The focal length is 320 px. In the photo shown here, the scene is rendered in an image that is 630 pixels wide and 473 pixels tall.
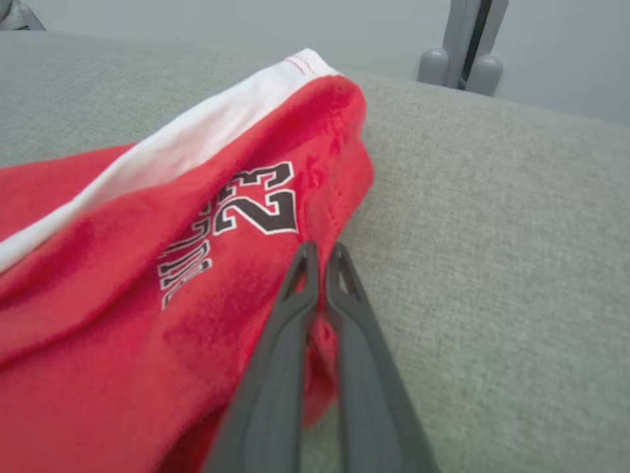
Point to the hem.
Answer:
(336, 217)

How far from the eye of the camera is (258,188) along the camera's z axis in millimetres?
117

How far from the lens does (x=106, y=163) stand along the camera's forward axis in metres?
0.137

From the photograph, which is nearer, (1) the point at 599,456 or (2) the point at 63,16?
(1) the point at 599,456

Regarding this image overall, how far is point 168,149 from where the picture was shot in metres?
0.126

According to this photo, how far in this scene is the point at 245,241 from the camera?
0.340ft

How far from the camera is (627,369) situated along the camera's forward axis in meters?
0.101

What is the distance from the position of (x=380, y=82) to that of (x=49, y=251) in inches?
8.10

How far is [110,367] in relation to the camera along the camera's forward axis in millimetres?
103

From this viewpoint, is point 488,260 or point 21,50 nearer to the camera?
point 488,260

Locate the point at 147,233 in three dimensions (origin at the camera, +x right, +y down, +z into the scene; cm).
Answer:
(-5.9, -0.1, 11.3)

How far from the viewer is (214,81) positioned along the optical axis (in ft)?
0.752

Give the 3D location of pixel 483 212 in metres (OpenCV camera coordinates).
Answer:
(0.076, -0.011, 0.142)

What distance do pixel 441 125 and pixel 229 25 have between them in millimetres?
515

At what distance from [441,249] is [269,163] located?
0.079 meters

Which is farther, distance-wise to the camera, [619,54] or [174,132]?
[619,54]

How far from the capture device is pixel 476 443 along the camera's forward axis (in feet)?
0.308

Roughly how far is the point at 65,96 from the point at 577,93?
557 mm
